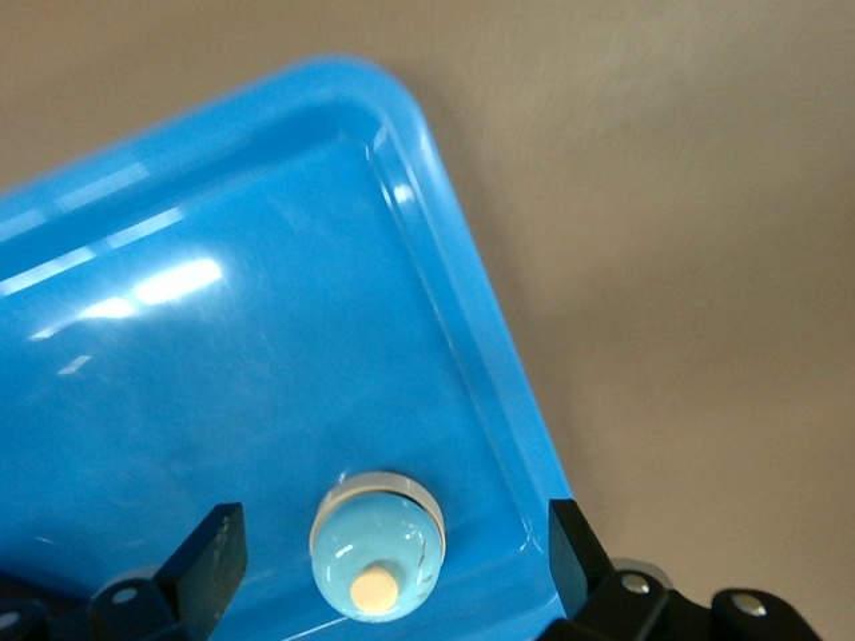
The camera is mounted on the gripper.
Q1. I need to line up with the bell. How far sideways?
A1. 0.4 centimeters left.

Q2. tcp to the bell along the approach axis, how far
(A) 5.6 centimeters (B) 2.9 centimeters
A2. (A) 5.6 centimeters

